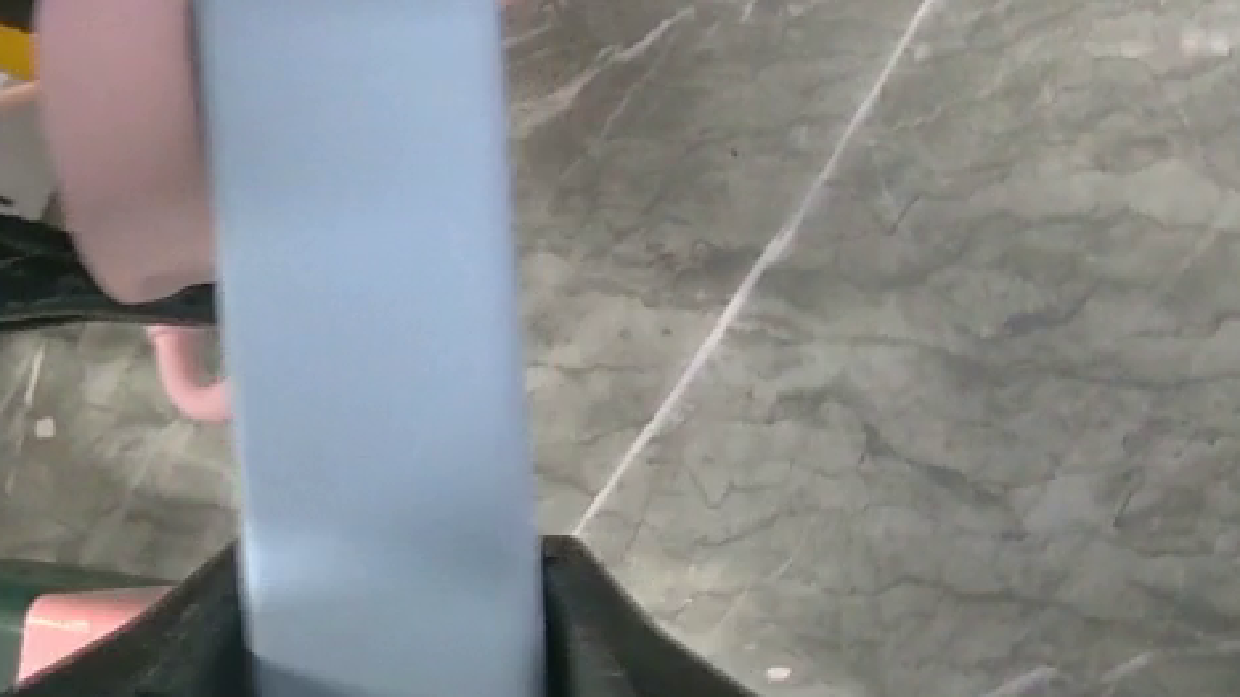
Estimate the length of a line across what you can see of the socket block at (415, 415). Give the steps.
Actual size ≈ 2.6 cm
Edge pixels: (238, 428), (523, 408)
Size in the image = sqrt((523 - 238)^2 + (428 - 408)^2) = 286 px
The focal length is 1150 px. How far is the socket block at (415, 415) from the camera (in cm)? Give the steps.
Distance from the camera = focal length * actual size / size in the image = 1150 * 2.6 / 286 = 10.5 cm
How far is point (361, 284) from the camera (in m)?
0.10
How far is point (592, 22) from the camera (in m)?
0.25
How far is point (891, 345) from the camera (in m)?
0.21
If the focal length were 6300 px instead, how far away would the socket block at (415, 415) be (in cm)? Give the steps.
Distance from the camera = focal length * actual size / size in the image = 6300 * 2.6 / 286 = 57.3 cm
